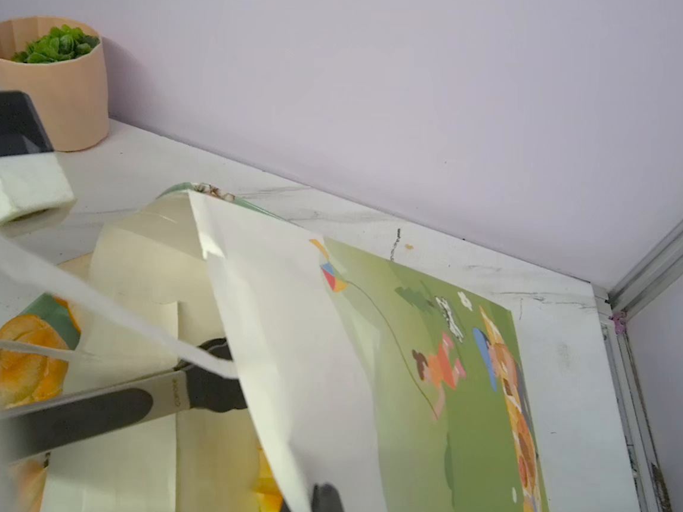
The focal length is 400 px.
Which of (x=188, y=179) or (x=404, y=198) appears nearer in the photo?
(x=188, y=179)

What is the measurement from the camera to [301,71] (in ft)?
1.754

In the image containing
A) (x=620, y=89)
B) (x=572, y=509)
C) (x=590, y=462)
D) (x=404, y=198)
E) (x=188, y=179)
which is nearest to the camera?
(x=572, y=509)

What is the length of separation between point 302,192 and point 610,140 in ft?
1.246

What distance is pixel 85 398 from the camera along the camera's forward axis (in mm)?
144

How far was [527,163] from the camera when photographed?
538 mm

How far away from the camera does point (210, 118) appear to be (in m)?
0.607

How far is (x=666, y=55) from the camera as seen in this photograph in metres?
0.444

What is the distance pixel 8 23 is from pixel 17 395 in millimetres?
479

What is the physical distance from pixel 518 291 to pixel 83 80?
61.2 cm

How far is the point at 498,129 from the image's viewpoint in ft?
1.715

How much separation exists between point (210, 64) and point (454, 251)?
1.363ft

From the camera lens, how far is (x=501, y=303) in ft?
1.731

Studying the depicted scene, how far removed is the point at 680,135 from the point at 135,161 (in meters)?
0.669

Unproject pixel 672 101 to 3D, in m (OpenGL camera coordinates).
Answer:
(0.346, 0.151, -0.466)

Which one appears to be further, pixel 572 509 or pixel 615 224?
pixel 615 224

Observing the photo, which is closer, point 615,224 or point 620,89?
point 620,89

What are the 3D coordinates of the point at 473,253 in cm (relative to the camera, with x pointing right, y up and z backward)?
(18.1, 0.1, -58.0)

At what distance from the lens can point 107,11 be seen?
21.54 inches

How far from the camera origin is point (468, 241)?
2.051 feet

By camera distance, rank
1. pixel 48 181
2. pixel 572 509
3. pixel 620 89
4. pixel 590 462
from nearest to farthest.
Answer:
pixel 48 181, pixel 572 509, pixel 590 462, pixel 620 89

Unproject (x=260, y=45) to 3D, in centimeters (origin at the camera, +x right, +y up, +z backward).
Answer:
(-10.8, 25.4, -52.6)

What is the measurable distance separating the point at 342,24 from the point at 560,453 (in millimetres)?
496
